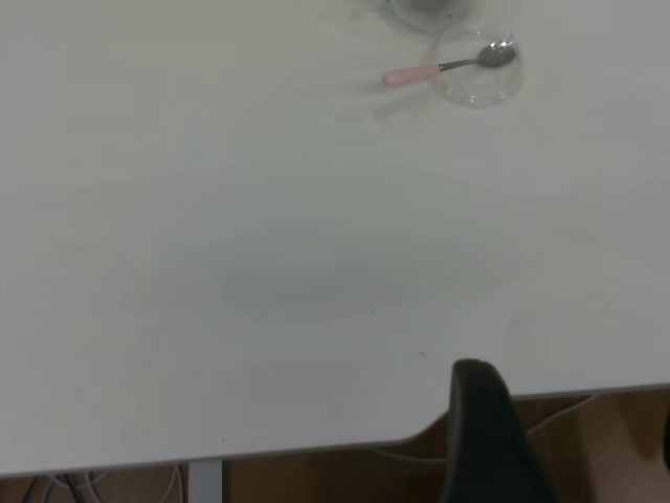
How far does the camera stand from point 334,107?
56.8cm

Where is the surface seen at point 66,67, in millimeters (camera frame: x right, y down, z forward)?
(-247, -172, 581)

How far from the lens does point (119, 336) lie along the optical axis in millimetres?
479

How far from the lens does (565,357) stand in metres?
0.48

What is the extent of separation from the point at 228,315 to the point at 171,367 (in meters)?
0.06

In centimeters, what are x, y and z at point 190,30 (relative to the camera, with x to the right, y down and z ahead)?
(-14.1, -21.2, 60.1)

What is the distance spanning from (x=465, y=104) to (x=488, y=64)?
0.05m

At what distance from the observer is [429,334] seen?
0.48 meters

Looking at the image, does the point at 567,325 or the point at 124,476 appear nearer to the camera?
the point at 567,325

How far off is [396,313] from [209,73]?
0.28 meters

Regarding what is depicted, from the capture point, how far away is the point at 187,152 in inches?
21.51

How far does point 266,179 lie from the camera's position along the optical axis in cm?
53.7

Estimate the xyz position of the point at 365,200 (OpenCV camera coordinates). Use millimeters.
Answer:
(20, -48, 530)

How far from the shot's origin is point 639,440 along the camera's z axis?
1201mm

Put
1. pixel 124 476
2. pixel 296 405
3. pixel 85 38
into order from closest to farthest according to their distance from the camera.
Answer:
pixel 296 405, pixel 85 38, pixel 124 476

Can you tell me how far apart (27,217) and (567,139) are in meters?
0.45

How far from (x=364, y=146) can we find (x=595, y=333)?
0.24 metres

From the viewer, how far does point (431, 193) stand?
1.752ft

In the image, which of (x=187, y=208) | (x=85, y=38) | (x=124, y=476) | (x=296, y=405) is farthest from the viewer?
(x=124, y=476)

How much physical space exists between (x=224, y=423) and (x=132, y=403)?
2.66 inches

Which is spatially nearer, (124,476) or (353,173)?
(353,173)

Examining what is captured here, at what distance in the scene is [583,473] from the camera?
3.857 ft

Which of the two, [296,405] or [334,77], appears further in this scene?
[334,77]
